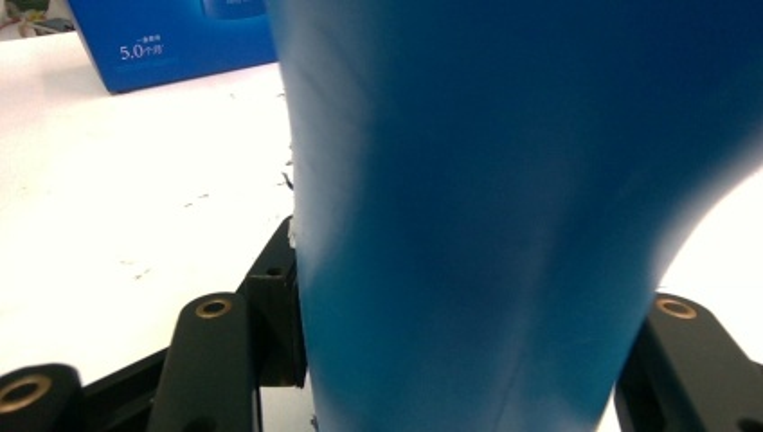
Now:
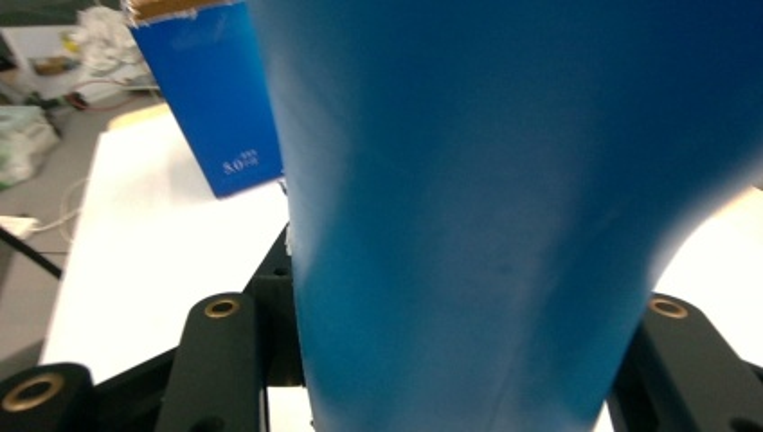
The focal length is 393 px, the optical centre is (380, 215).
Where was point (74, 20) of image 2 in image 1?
out of view
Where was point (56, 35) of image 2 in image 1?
out of view
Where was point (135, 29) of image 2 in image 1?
out of view
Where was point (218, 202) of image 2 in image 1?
[114, 99]
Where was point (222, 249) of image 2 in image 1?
[121, 131]
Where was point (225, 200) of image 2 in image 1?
[123, 97]
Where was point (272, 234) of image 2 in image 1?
[185, 118]
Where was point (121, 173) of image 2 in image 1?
out of view
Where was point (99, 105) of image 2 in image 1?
out of view
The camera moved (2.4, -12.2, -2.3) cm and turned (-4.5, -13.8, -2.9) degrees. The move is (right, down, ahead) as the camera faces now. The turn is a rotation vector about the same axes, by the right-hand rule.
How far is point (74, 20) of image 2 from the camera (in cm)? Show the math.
Same point in image 1: out of view, so can't triangulate
Depth ≈ 224.0 cm
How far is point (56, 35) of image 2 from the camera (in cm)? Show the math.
Same point in image 1: out of view, so can't triangulate
Depth ≈ 222.6 cm
